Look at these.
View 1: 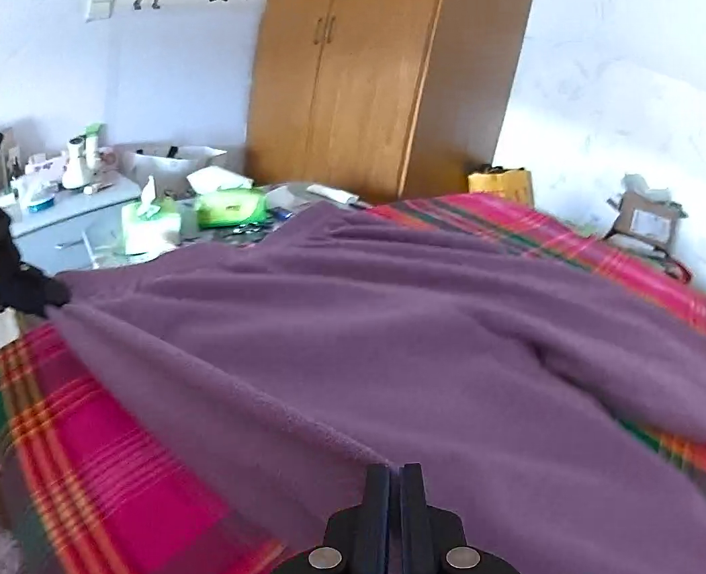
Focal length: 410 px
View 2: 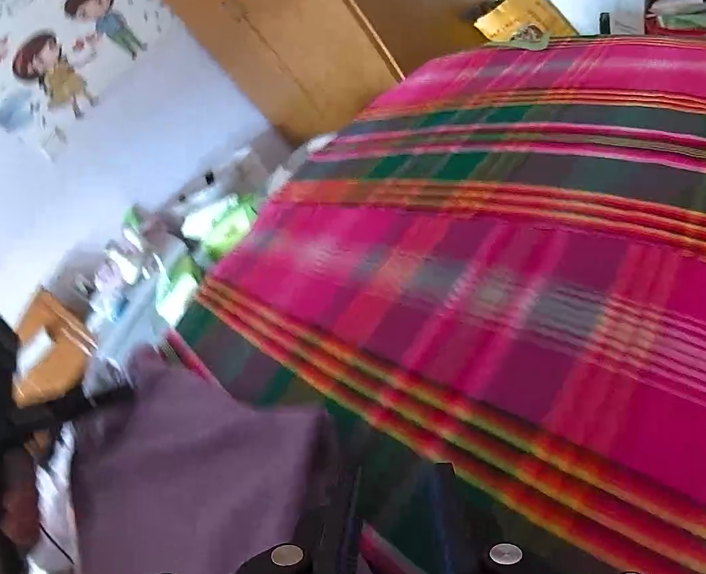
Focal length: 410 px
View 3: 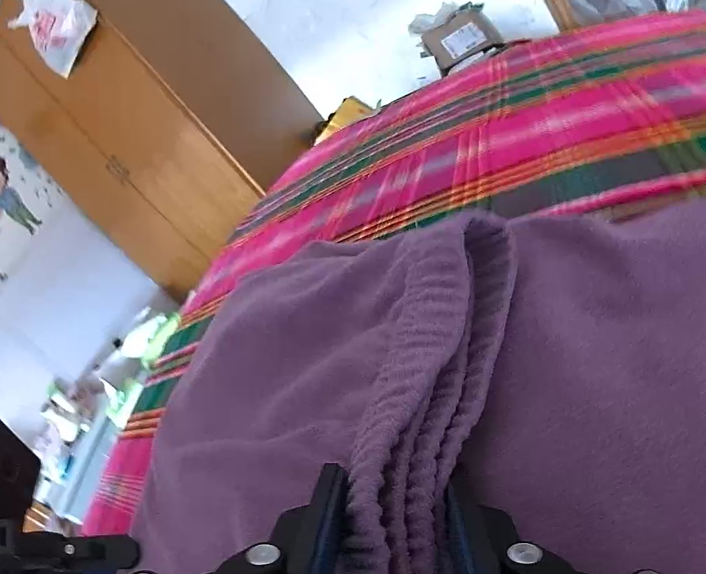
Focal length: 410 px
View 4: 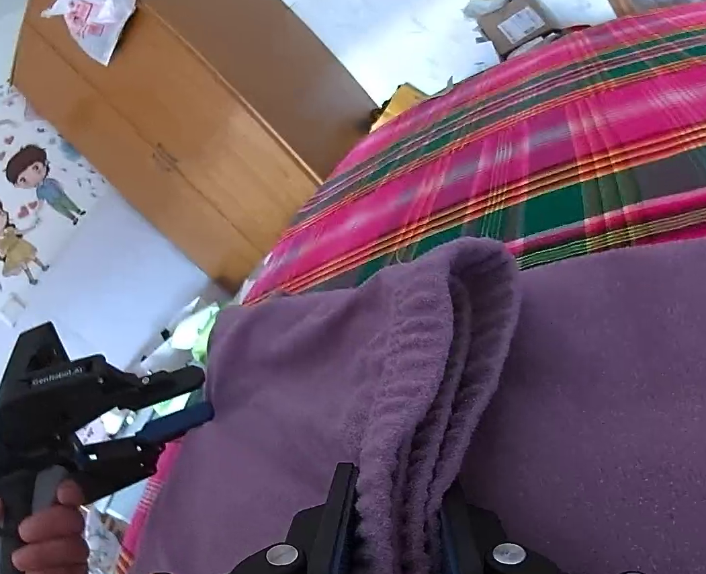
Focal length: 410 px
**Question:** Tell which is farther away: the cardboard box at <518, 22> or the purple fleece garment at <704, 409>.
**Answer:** the cardboard box

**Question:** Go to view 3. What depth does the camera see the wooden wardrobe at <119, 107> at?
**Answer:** approximately 108.5 cm

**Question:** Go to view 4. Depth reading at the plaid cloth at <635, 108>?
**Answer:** approximately 21.6 cm

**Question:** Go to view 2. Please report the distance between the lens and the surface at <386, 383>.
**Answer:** approximately 19.2 cm

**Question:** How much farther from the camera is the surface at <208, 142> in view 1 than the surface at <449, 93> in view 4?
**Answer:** 96.9 cm

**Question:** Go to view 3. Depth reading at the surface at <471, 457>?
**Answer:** approximately 11.2 cm

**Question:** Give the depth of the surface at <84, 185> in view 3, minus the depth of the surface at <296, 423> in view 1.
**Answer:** 120.7 cm

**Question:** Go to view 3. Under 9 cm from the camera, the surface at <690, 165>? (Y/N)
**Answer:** N

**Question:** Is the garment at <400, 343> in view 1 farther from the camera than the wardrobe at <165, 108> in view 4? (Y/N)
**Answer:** N

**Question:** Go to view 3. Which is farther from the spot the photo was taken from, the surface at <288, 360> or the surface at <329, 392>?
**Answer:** the surface at <288, 360>

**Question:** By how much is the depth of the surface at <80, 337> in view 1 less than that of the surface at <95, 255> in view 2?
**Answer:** 115.3 cm

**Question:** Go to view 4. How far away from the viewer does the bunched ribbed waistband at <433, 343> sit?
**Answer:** approximately 11.4 cm

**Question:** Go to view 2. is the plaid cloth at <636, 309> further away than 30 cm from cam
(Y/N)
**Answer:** N

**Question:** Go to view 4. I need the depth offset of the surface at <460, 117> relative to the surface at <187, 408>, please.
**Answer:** approximately 16.6 cm

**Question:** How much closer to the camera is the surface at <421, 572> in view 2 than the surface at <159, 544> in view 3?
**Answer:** 3.8 cm

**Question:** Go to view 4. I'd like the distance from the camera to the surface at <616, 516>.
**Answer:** approximately 7.3 cm

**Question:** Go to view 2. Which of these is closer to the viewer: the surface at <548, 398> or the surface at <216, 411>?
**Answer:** the surface at <548, 398>

